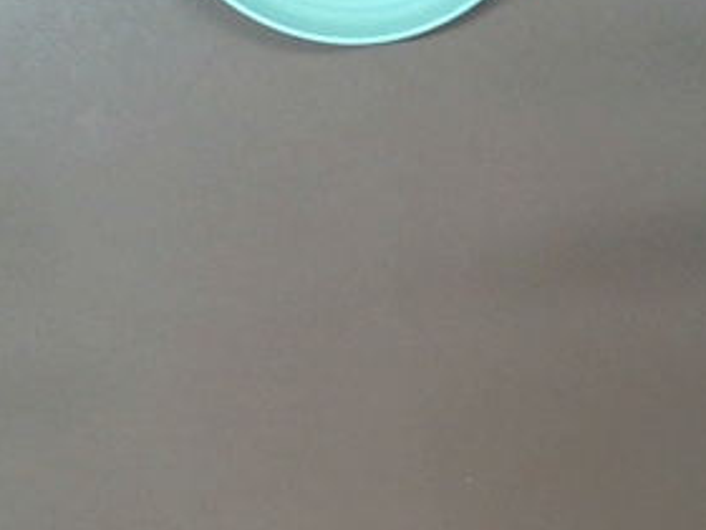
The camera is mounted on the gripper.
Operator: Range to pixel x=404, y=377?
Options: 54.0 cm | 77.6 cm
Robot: 54.0 cm
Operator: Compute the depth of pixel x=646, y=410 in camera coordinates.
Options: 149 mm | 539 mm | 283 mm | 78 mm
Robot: 539 mm
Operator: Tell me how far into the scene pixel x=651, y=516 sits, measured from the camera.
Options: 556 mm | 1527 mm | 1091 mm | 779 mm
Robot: 556 mm
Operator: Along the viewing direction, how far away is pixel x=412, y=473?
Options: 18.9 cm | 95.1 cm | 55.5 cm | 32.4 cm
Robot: 55.5 cm
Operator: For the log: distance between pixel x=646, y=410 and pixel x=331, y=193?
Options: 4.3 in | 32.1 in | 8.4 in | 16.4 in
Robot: 8.4 in
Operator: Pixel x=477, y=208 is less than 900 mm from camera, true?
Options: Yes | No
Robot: Yes
